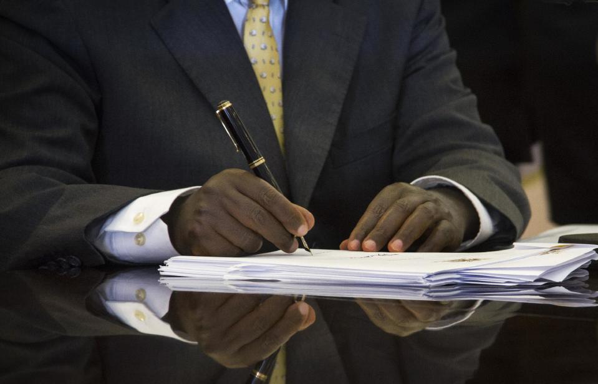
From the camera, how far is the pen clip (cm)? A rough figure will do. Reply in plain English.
The pen clip is at a depth of 89 cm.
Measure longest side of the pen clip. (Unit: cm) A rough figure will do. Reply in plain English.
The maximum extent of the pen clip is roughly 4 cm.
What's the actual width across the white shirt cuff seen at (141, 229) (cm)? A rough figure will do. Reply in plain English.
For the white shirt cuff seen at (141, 229), the width is 6 cm.
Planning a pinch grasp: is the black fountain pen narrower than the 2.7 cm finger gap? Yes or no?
Yes.
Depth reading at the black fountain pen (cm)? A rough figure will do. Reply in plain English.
The black fountain pen sits 89 cm from the camera.
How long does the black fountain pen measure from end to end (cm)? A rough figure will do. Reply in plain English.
The maximum extent of the black fountain pen is roughly 14 cm.
